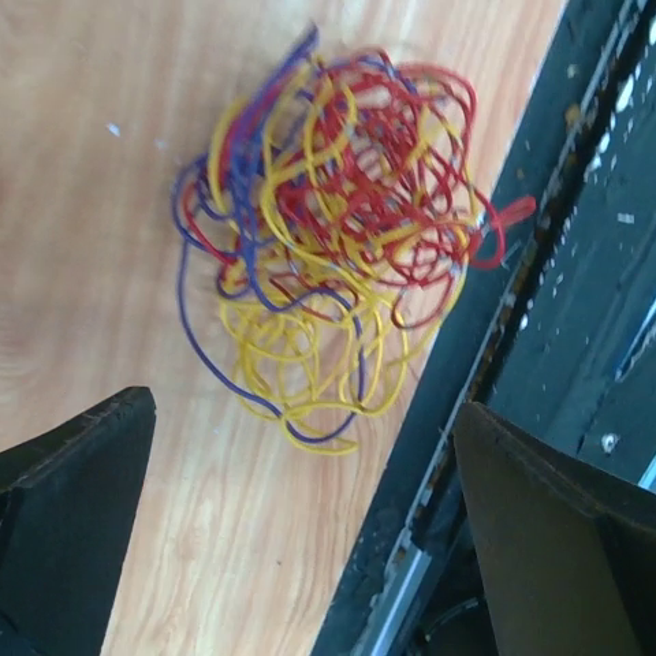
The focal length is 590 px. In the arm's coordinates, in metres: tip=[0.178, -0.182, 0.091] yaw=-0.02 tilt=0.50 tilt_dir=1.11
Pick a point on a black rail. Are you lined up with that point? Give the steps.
Black rail: pixel (591, 274)
Where the gripper would land: (259, 301)
Offset right in the picture ≈ 0.149 m
Offset up in the picture ≈ -0.002 m
Picture right, in the arm's axes = (cos(yaw), sin(yaw)) = (cos(-0.02), sin(-0.02)) = (1.000, -0.020)
Picture up, in the arm's axes = (-sin(yaw), cos(yaw)) = (0.020, 1.000)
Move = offset right * picture right + offset up * picture up = 0.149 * (1.000, -0.020) + (-0.002) * (0.020, 1.000) = (0.149, -0.005) m
Target = tip + move = (0.178, -0.182) + (0.149, -0.005) = (0.327, -0.187) m
Distance to move = sqrt(0.149^2 + (-0.005)^2) = 0.149 m
Lined up (within 0.02 m)? 0.149 >= 0.02, so no
